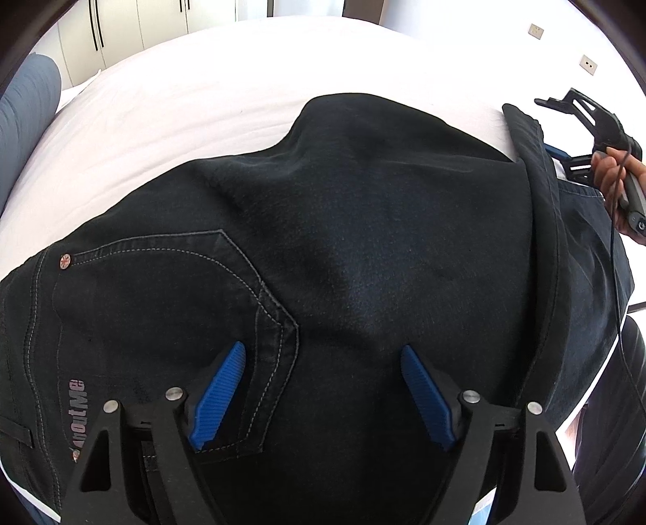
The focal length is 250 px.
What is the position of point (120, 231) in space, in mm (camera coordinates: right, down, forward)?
(-135, -30, 126)

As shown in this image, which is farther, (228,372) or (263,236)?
(263,236)

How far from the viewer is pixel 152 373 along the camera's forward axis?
0.108 m

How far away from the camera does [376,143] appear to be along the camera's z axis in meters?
0.159

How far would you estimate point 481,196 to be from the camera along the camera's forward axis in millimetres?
143

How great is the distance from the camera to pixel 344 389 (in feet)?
0.365

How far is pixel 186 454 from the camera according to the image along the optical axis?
47 millimetres

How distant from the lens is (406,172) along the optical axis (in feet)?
0.494

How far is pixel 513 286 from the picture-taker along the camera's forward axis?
0.401ft

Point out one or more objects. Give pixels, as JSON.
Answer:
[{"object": "grey-blue pillow", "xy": [24, 121]}, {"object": "white bed", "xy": [202, 101]}]

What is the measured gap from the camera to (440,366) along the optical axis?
0.368 feet

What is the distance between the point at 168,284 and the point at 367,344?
11.3 cm

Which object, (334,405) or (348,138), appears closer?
(334,405)

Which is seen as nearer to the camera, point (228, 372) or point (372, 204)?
point (228, 372)

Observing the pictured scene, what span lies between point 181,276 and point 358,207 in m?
0.108

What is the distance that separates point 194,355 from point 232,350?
0.097 ft

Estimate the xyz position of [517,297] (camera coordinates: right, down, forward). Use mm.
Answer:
(123, 13, 119)

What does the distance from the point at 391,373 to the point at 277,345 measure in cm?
5.8
